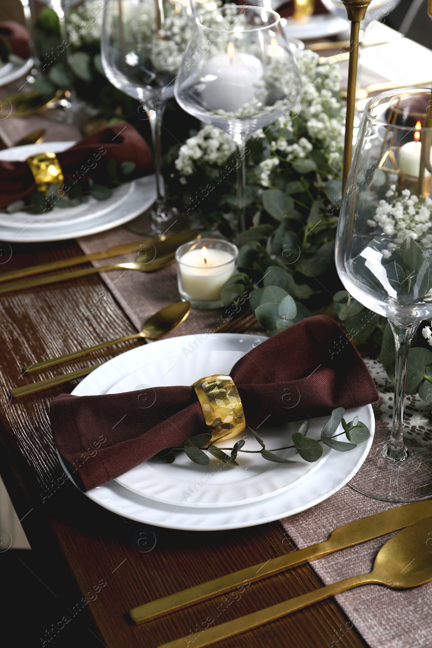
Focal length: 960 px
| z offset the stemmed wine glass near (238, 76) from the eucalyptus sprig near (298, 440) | 26.6 cm. |
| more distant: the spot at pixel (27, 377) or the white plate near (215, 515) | The spot at pixel (27, 377). |
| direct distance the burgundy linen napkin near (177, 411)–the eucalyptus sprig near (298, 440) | 11.1 cm. |
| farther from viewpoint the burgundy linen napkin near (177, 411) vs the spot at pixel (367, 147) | The burgundy linen napkin near (177, 411). |
